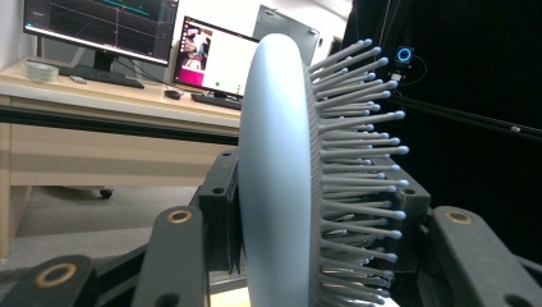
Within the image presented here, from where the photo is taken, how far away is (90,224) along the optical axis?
1438 mm

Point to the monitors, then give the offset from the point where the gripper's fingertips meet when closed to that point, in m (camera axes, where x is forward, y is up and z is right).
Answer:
[102,28], offset (1.212, 0.609, -0.822)

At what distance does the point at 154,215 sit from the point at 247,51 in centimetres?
112.6

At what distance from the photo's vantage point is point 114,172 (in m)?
1.239

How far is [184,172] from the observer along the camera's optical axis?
140.4 centimetres

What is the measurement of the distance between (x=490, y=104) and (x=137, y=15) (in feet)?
5.252

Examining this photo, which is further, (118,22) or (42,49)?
(42,49)

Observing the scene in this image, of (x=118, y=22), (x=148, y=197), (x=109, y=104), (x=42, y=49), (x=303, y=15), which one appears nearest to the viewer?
(x=109, y=104)

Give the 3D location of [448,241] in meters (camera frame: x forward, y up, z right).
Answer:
(0.065, -0.021, 0.041)

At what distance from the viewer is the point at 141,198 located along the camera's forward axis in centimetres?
179.6

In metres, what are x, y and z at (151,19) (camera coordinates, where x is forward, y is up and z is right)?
(1.405, 0.682, -0.612)

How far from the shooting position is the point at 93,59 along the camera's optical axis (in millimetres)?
1529

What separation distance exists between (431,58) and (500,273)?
1421 millimetres

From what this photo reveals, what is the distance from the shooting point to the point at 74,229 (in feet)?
4.513

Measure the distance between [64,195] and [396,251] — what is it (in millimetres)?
1991

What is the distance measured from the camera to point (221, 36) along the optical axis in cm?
154.0

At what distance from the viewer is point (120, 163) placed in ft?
4.053

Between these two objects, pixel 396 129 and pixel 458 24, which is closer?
pixel 458 24
